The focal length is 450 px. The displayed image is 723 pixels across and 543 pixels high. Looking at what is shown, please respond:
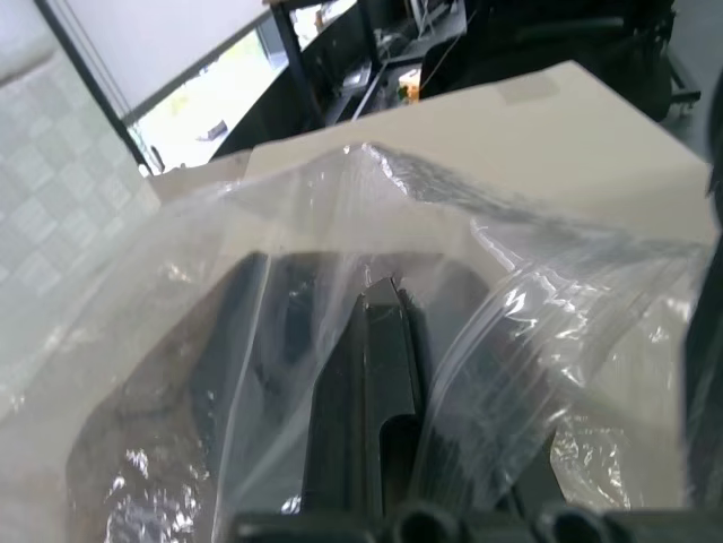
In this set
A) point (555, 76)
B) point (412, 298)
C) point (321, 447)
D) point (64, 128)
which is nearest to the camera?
point (321, 447)

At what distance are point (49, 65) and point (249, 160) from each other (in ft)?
0.877

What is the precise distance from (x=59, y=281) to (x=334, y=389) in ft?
0.898

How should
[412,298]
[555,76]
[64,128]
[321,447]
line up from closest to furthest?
[321,447]
[412,298]
[64,128]
[555,76]

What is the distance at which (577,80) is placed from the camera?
1.512 feet

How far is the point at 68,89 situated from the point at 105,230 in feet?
0.320

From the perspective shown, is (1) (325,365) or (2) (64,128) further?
(2) (64,128)

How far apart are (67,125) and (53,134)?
0.014 m

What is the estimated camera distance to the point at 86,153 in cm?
30.6

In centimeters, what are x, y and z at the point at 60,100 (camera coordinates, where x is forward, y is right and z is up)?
(29.3, -19.9, 11.6)

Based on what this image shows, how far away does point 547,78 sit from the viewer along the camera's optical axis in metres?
0.481

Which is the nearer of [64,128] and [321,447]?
[321,447]

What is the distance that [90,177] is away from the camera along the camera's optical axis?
30.7cm

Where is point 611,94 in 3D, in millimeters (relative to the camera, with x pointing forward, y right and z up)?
(424, 244, 174)

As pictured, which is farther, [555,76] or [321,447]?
[555,76]

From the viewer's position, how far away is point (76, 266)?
28.4 centimetres

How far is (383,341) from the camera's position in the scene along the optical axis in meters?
0.069

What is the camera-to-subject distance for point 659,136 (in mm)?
346

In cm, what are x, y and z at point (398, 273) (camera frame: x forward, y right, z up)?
(10.4, 0.9, 0.0)

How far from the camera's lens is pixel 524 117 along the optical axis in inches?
16.42

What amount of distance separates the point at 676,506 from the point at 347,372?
0.081 meters

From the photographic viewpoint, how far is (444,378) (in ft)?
0.223
